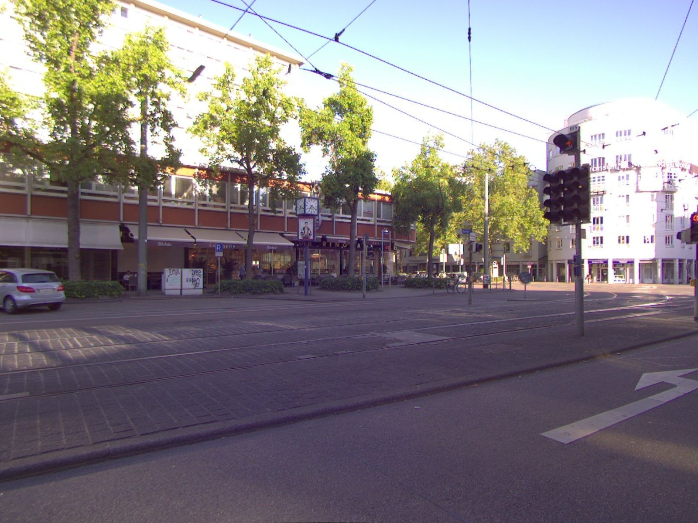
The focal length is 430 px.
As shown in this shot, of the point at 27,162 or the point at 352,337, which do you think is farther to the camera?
the point at 27,162

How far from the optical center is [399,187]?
34587mm

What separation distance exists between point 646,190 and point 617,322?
205 feet

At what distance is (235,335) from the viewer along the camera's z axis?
8.62 meters

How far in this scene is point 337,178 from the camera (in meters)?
29.2

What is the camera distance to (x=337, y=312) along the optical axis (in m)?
13.5

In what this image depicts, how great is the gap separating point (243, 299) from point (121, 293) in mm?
6577

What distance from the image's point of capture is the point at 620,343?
8281 mm

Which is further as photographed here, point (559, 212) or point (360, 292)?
point (360, 292)

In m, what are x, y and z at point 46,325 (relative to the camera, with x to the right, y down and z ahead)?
(-7.78, 1.57, 10.66)

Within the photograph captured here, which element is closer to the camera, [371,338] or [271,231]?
[371,338]

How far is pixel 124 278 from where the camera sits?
1021 inches

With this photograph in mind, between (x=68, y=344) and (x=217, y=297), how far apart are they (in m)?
14.3

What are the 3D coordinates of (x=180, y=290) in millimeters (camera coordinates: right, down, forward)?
(-9273, 1530, 23128)

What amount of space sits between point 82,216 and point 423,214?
24534 mm

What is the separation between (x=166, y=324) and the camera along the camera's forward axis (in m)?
10.4

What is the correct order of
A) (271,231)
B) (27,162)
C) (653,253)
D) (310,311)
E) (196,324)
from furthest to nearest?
(653,253), (271,231), (27,162), (310,311), (196,324)

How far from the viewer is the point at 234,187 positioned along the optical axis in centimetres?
2973

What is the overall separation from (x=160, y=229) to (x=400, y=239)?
23606mm

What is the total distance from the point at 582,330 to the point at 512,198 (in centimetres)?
5916

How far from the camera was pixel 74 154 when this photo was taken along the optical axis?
1748cm

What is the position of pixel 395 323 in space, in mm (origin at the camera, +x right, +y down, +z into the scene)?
(1123, 1468, 10630)

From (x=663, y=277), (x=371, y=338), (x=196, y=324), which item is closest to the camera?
(x=371, y=338)
